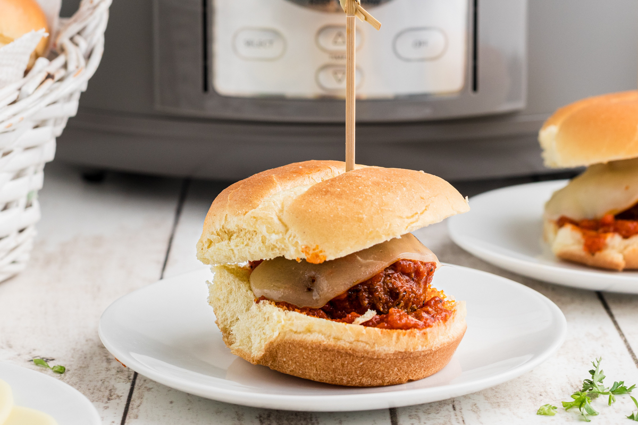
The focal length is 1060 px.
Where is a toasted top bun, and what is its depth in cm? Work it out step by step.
Location: (321, 212)
Edge pixels: (204, 227), (465, 198)
Span in the image = √((465 - 204)² + (227 - 198)²) = 263 px
True span ≈ 8.3 cm
Distance = focal length · true span / span in the image = 1060 · 8.3 / 263 = 33.5 cm
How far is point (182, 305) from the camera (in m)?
0.39
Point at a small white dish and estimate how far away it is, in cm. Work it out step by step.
Location: (217, 374)
Edge pixels: (108, 348), (561, 342)
Span in the image = √((561 - 108)² + (348 - 342)²) = 453 px
True span ≈ 15.2 cm
Distance = focal length · true span / span in the image = 1060 · 15.2 / 453 = 35.6 cm
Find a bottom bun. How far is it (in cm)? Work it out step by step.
Location: (327, 339)
Edge pixels: (216, 316), (446, 363)
Span in the image = √((446 - 216)² + (363 - 316)²) = 235 px
True span ≈ 7.3 cm
Distance = focal length · true span / span in the image = 1060 · 7.3 / 235 = 32.9 cm
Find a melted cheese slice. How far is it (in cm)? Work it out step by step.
Location: (332, 272)
Edge pixels: (252, 291), (431, 251)
Span in the image = √((431 - 252)² + (291 - 251)²) = 183 px
True span ≈ 5.9 cm
Distance = focal length · true span / span in the image = 1060 · 5.9 / 183 = 34.2 cm
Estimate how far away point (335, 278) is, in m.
0.34
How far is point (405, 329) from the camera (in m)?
0.33
